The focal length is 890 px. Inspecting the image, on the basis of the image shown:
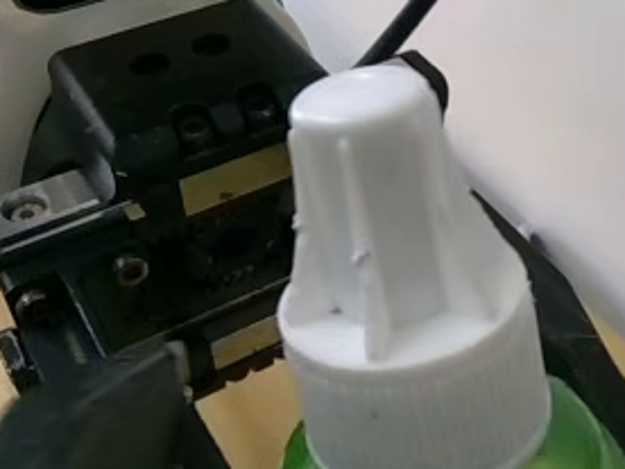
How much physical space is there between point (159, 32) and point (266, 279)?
0.043 meters

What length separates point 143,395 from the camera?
0.095 meters

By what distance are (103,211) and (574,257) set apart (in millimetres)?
345

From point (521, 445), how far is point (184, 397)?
0.040m

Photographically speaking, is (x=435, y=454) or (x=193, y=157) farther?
(x=193, y=157)

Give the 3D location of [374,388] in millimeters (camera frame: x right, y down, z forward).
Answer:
(6, 14, 81)

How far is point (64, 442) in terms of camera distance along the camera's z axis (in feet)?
0.253

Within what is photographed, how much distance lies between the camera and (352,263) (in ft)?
0.263

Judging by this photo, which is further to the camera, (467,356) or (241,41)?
(241,41)

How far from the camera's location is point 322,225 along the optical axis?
0.081 meters

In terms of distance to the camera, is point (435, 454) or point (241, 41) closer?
point (435, 454)

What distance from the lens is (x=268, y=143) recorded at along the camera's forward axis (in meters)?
0.134

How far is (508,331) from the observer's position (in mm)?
81

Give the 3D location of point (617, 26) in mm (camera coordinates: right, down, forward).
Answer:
(122, -83, 347)

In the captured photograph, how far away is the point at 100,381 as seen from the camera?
3.63 inches

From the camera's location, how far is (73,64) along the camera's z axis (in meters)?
0.137

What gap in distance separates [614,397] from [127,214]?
7.3 centimetres

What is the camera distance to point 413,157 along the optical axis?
0.076 m

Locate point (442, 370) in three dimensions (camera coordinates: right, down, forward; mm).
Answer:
(12, 12, 79)
